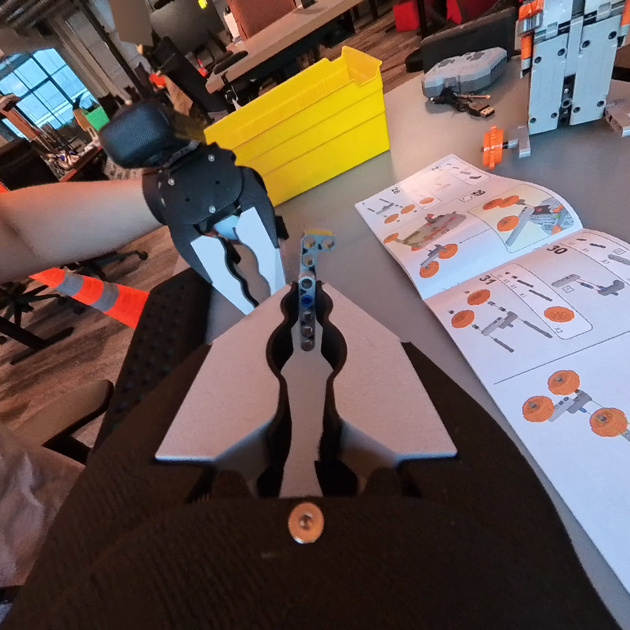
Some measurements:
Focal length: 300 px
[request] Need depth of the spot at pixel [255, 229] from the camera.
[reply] 26.3 centimetres
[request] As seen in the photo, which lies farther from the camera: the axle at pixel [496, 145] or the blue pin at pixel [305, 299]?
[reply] the axle
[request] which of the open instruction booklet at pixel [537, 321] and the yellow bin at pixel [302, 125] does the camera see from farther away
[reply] the yellow bin
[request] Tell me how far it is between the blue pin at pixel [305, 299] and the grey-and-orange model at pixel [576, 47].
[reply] 33.1 centimetres
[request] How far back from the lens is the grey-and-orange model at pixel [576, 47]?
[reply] 25.3 centimetres
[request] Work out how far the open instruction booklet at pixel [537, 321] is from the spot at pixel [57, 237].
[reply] 46.8 centimetres
